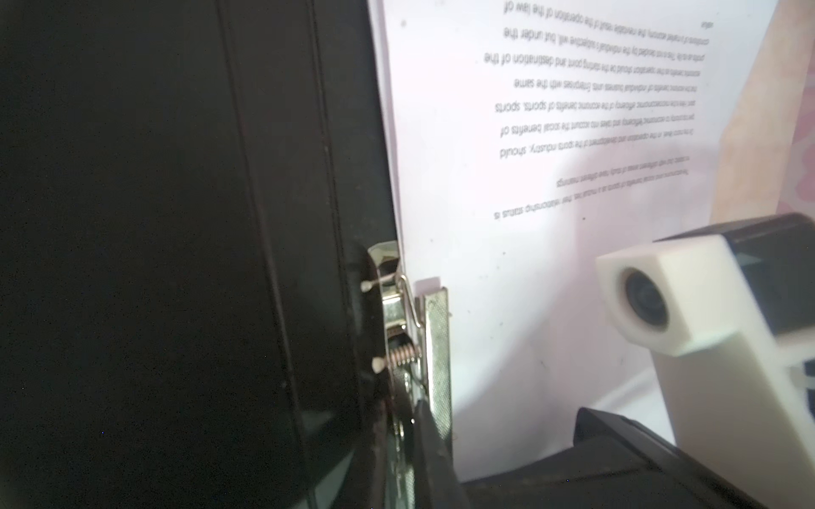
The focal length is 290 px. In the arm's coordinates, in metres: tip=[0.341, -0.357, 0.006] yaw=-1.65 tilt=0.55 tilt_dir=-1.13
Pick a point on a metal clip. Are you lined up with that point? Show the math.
Metal clip: pixel (434, 344)
Spot straight below the gripper: (395, 419)
Offset right in the picture ≈ 0.009 m
Offset up in the picture ≈ 0.026 m
Picture right, in the arm's axes = (cos(yaw), sin(yaw)) = (cos(-1.65), sin(-1.65)) = (-0.079, -0.997)
Picture up, in the arm's axes = (-sin(yaw), cos(yaw)) = (0.997, -0.079)
Move = offset right × picture right + offset up × picture up = 0.009 × (-0.079, -0.997) + 0.026 × (0.997, -0.079) = (0.025, -0.011) m
New position = tip + move = (0.341, -0.357) + (0.025, -0.011) = (0.366, -0.368) m
Distance to move = √(0.025² + (-0.011)²) = 0.027 m
Lined up (within 0.02 m)? 0.027 ≥ 0.02, so no
